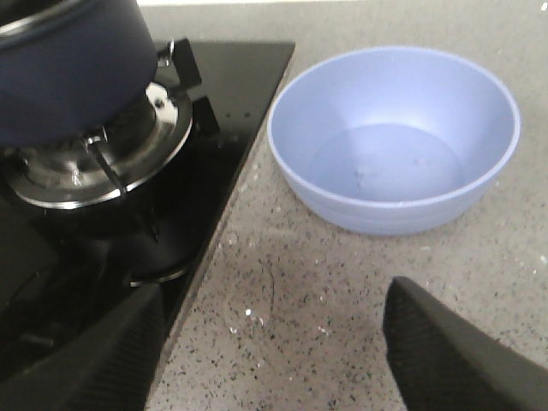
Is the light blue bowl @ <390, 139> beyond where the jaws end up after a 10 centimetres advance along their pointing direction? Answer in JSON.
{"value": true}
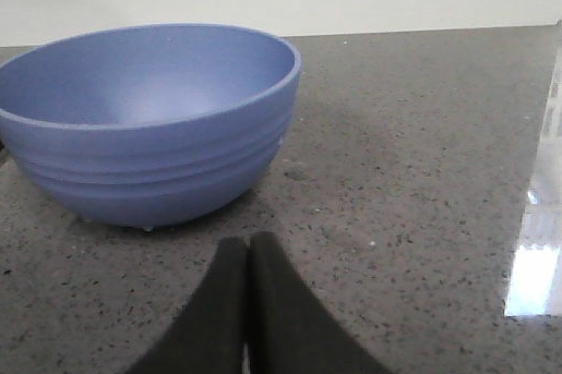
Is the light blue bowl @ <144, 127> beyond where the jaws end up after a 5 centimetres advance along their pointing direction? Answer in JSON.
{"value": true}
